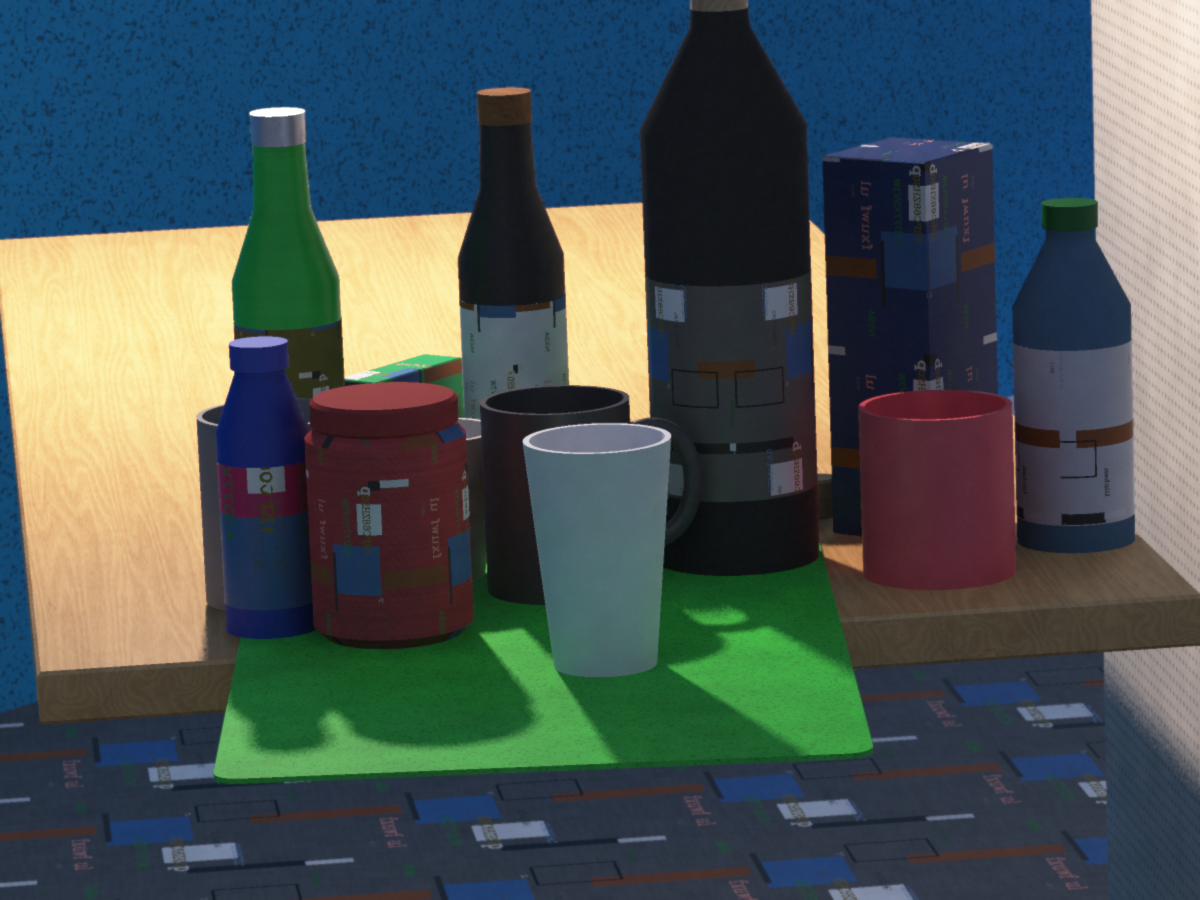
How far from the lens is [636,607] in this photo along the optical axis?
261.2 cm

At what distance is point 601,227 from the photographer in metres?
3.94

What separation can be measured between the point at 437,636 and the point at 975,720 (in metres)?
3.30

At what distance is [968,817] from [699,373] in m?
2.82

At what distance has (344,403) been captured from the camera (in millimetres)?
2683

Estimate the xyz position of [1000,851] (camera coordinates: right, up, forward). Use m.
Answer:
(0.407, -0.408, 5.436)

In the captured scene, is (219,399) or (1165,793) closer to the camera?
(219,399)

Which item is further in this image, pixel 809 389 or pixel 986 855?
pixel 986 855

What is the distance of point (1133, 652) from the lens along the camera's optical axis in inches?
160.05

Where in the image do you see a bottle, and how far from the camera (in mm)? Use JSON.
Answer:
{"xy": [264, 496], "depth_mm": 2705}

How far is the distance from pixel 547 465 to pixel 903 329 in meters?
0.34

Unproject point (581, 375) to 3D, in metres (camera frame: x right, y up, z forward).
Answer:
(-0.012, 0.047, 3.387)

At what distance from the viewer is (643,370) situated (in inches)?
133.67

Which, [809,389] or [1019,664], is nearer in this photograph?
[809,389]

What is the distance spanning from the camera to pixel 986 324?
2.91 m

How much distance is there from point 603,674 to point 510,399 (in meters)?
0.24

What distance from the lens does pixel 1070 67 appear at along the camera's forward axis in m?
7.75

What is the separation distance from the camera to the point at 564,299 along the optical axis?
300.1 cm
